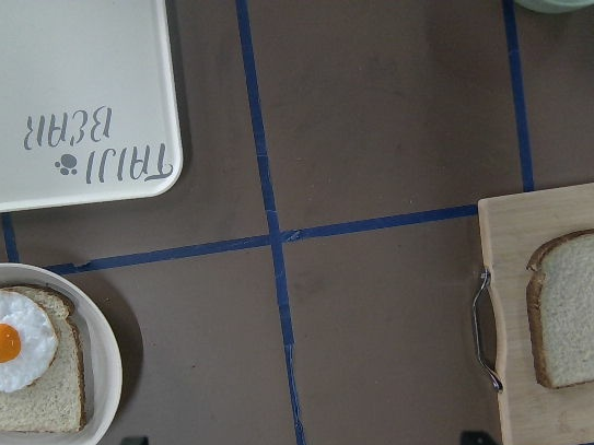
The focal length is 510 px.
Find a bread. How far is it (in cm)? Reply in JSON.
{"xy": [569, 290], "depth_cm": 44.6}
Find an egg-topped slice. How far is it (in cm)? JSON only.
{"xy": [4, 332], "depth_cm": 44.6}
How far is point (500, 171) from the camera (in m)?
0.46
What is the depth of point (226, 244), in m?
0.47
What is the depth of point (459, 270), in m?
0.47
